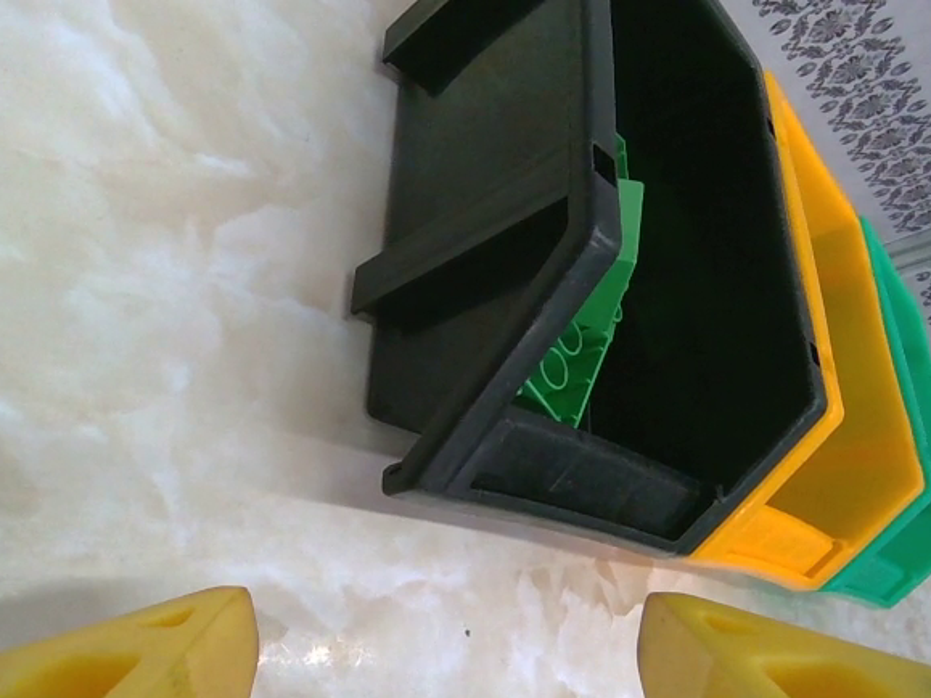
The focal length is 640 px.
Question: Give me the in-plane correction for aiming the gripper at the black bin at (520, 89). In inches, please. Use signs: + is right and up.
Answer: 0.7, 2.8

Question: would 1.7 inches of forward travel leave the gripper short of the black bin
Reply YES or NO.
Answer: YES

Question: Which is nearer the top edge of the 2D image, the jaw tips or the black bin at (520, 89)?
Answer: the black bin at (520, 89)

